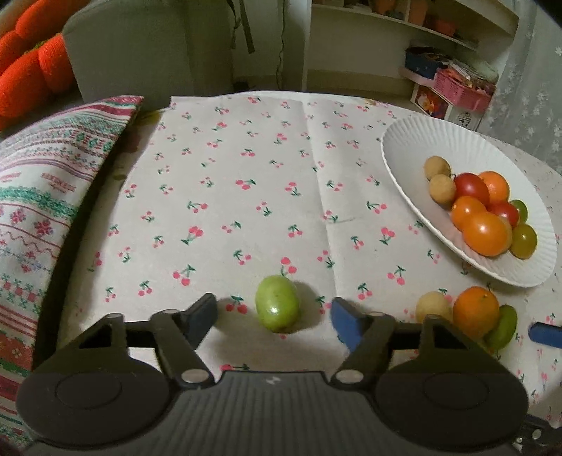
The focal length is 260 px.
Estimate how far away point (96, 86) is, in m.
0.261
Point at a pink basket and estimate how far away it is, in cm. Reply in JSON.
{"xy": [459, 92], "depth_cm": 75.7}
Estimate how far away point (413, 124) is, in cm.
22.6
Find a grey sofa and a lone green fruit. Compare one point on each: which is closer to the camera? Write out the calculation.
Grey sofa: at (141, 52), depth ≈ 23.9 cm
Lone green fruit: at (277, 307), depth ≈ 14.0 cm
Comparison: 14.0 < 23.9
Closer: lone green fruit
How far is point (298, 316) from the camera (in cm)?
14.4
